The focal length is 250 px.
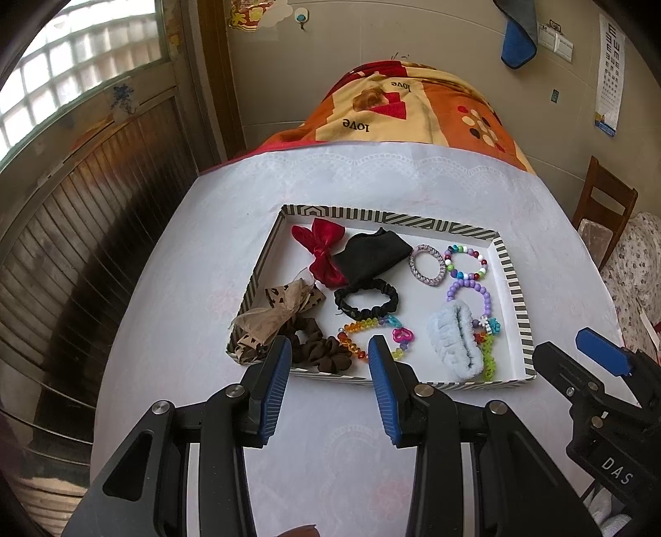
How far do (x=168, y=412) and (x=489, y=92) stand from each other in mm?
891

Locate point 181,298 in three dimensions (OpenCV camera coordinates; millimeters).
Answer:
(-198, 28, 298)

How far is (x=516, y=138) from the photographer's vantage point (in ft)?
1.88

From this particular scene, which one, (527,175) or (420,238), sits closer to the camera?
(420,238)

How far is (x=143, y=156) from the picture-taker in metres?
0.38

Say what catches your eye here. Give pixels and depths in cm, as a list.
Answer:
- striped tray (514,289): 26.8 cm

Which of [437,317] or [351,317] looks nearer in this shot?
[437,317]

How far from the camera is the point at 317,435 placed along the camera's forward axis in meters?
0.21

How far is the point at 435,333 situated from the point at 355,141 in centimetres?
35.2

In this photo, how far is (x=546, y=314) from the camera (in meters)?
0.27

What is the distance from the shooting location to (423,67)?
1.562 feet

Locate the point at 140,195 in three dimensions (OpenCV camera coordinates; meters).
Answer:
(-0.392, -0.170, 0.398)

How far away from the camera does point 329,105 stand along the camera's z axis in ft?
1.66

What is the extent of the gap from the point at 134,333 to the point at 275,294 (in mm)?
210

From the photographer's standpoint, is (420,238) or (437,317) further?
(420,238)

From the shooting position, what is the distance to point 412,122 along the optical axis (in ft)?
1.39

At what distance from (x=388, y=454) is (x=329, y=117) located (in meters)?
0.56

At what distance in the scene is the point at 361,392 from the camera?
23.2 centimetres
